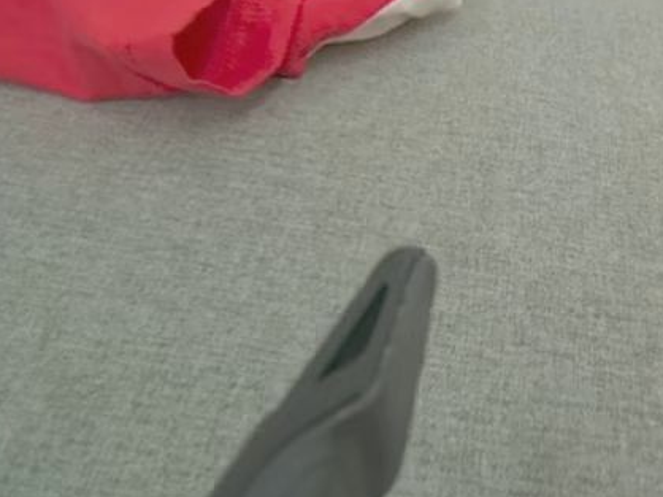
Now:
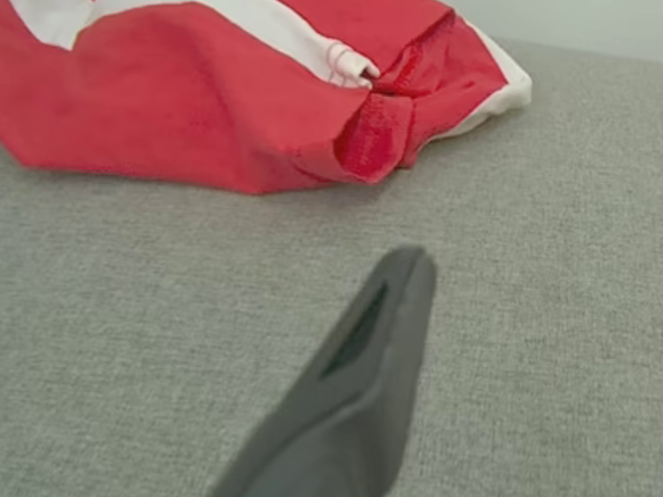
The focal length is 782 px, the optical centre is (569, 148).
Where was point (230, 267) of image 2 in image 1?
[35, 197]
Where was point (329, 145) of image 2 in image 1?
[169, 41]
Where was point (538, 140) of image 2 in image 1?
[466, 53]
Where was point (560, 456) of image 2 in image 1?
[444, 481]
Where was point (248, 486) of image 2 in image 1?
on the gripper
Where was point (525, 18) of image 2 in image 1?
out of view
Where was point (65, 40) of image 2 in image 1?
out of view
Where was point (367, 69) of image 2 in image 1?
out of view
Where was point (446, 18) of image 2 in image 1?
out of view
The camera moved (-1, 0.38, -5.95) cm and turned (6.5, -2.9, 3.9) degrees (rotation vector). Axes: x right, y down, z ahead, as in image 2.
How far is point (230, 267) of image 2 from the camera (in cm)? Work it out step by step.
Same point in image 1: (35, 197)
Lens distortion: too large to triangulate
Depth: about 25.0 cm
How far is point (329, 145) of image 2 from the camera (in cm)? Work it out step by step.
Same point in image 1: (169, 41)
Lens distortion: small
Corrected for the turn = (169, 41) rotated by (-6.5, 2.9, -3.9) degrees = (217, 157)
Shift in x = 217 - 329 = -112 px
Pixels from centre = 217 - 569 = -352 px
Depth = (focal length * move right - pixels from centre * move ahead) / shift = (782 * (-1) - (-352) * (-5.95)) / (-112) = (-782 - 2094.4) / (-112) = -2876.4 / (-112) = 25.7 cm
